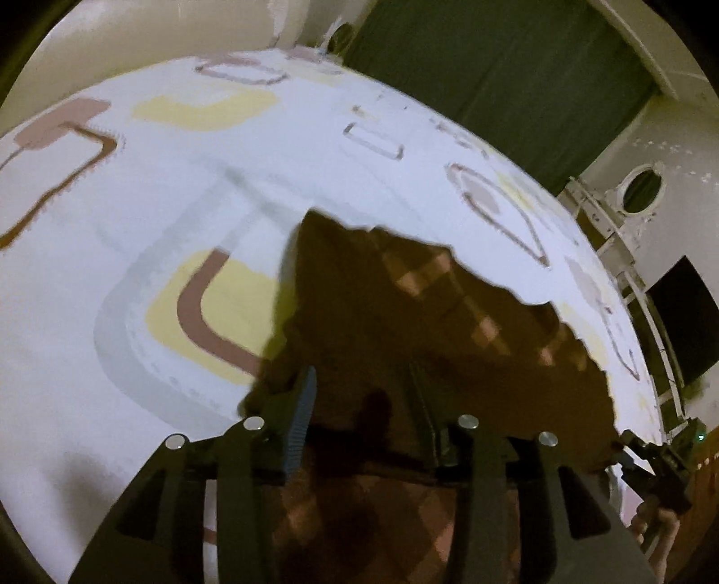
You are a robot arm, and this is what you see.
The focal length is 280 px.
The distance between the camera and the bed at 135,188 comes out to 170 mm.
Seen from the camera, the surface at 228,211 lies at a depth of 201 mm.
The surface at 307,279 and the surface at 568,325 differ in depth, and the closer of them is the surface at 307,279.
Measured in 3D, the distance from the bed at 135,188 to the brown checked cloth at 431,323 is 277 mm.
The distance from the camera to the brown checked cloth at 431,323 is 191 mm.
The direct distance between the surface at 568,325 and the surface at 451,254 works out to 198 mm.
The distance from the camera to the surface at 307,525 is 98 mm.
